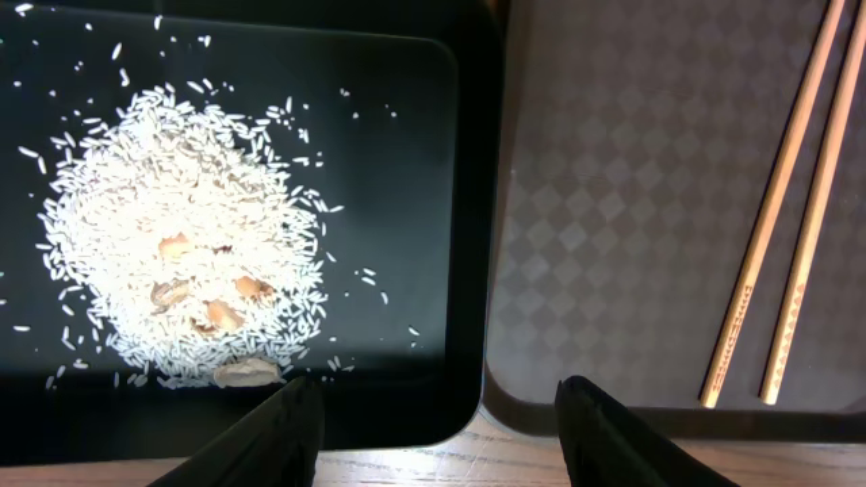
Query: how much further does the gripper need to advance to be level with the black tray at (410, 53)
[cm] Answer in a sentence.
Result: Along the tool axis, the black tray at (410, 53) sits beyond the tool tip by 14.2 centimetres.
Query: Is the black tray at (410, 53) located on the left relative to the gripper in this image?
Result: Yes
